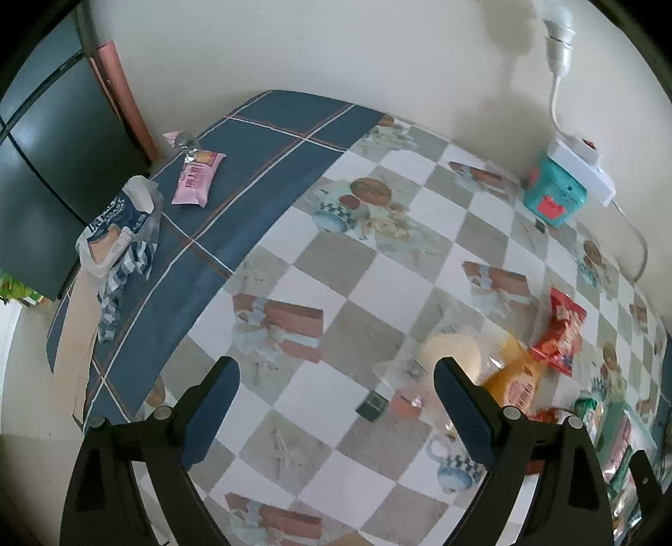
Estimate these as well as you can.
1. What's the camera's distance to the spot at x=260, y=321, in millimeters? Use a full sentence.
The depth of the spot at x=260, y=321 is 236 millimeters.
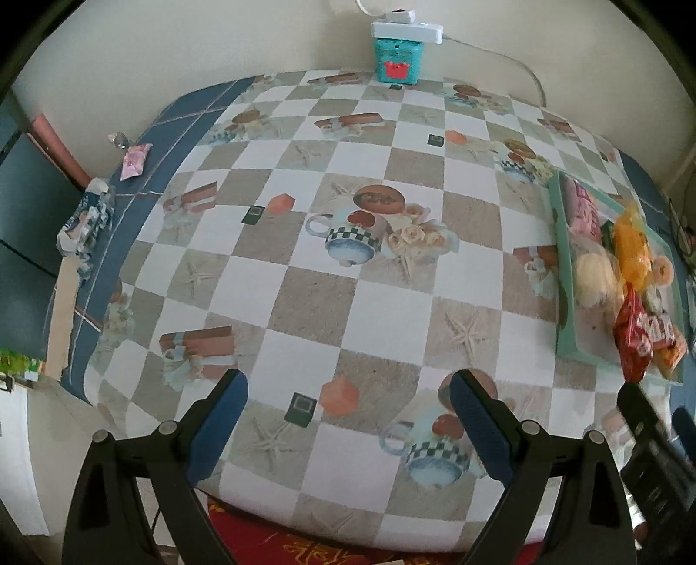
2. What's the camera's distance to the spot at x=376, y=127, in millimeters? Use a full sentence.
The depth of the spot at x=376, y=127 is 303 millimeters.
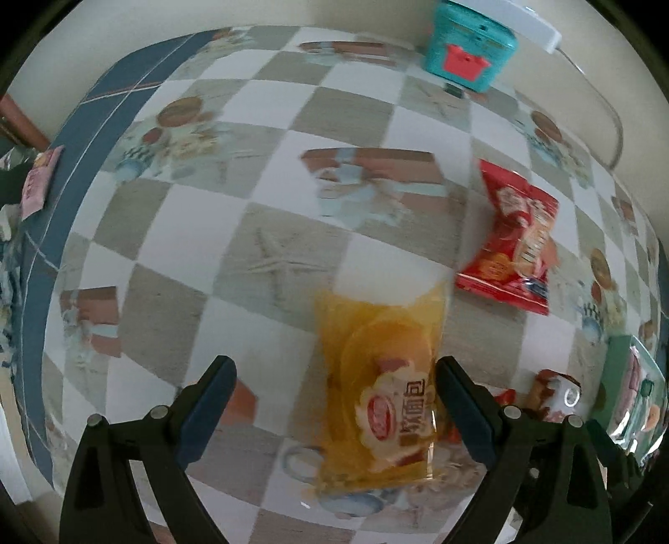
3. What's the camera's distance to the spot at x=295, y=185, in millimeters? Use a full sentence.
The depth of the spot at x=295, y=185 is 148 millimeters.
